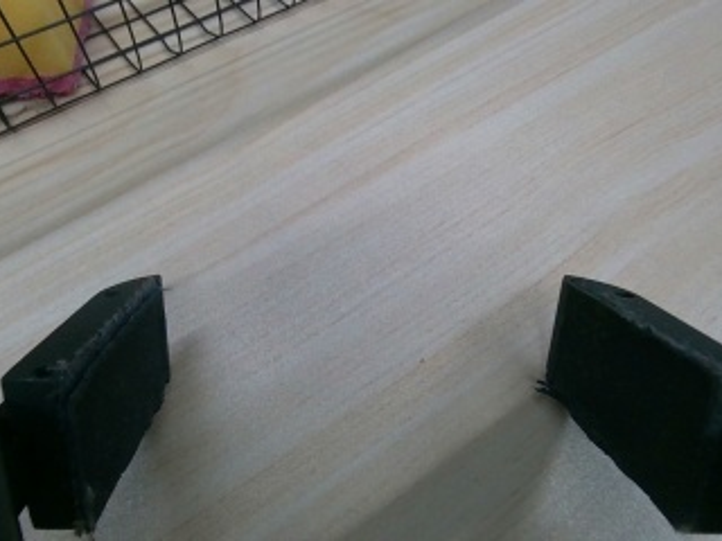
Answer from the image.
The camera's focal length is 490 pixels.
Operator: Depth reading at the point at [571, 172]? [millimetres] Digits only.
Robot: 136
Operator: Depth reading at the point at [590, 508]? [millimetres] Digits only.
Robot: 98
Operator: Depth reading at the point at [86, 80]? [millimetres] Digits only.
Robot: 138
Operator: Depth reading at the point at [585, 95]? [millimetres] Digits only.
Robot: 150
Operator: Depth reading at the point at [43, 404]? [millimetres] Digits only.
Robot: 55
